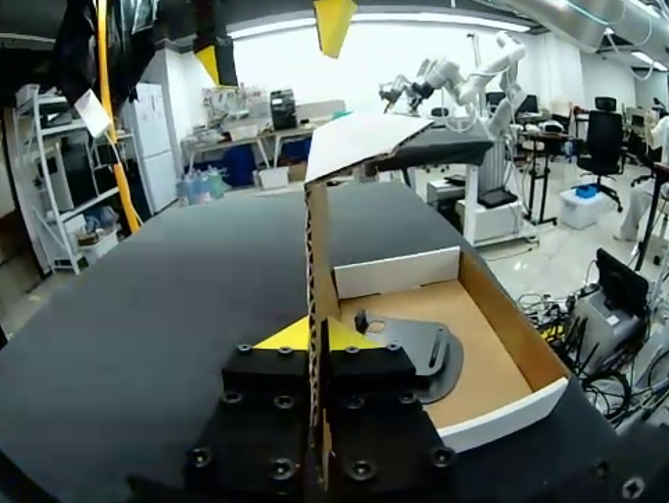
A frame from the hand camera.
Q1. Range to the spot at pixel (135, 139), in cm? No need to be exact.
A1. 306cm.

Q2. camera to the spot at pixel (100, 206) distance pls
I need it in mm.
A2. 2517mm.

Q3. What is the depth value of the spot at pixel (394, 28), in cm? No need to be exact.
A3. 372cm.

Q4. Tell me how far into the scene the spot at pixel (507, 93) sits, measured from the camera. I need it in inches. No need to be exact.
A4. 53in.

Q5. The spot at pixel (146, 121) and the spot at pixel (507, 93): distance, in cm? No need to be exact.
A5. 425cm.

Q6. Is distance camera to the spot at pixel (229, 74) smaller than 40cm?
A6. Yep.

